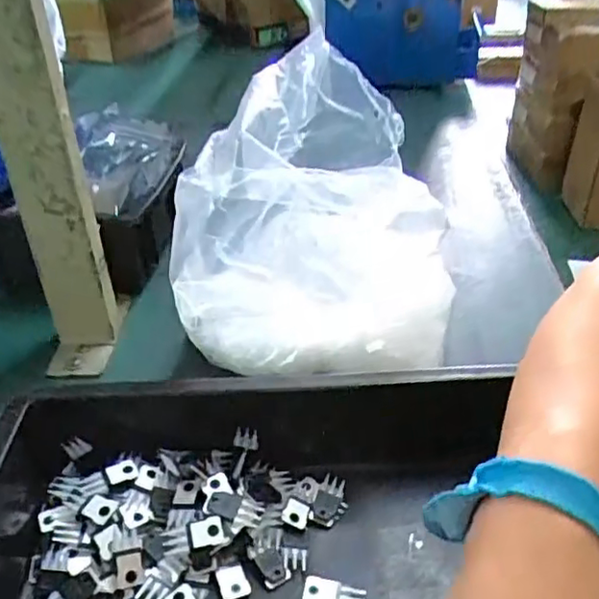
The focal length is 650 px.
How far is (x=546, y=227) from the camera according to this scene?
2.495m

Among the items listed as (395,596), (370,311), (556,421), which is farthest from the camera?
(370,311)

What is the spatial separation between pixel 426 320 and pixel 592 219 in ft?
7.624

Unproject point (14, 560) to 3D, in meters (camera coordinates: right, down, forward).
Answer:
(-0.164, 0.150, 0.370)

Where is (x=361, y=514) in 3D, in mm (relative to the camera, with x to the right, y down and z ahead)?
(39, 136, 403)

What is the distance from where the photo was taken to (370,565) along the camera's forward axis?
37.2cm

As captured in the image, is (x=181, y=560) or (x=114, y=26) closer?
(x=181, y=560)

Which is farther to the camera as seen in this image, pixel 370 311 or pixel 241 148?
pixel 370 311

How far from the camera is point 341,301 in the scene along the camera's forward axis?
46.0 cm

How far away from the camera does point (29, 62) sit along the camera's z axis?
17.15 inches

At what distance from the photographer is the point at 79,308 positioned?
55.8 centimetres

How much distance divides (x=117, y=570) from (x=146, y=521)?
0.031 metres

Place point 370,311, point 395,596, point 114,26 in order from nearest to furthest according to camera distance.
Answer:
point 395,596 < point 370,311 < point 114,26

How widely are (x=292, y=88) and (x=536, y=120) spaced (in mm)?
2331

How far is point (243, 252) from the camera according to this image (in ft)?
1.341

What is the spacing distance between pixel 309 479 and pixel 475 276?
31.7 cm

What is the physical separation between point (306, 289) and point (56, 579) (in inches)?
9.16

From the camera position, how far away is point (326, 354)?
48.3cm

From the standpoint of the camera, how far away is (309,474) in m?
0.420

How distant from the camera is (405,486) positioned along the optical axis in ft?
1.376

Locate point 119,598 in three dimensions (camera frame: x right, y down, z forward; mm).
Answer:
(-99, 165, 353)

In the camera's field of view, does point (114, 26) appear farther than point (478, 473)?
Yes

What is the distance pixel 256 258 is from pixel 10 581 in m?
0.236
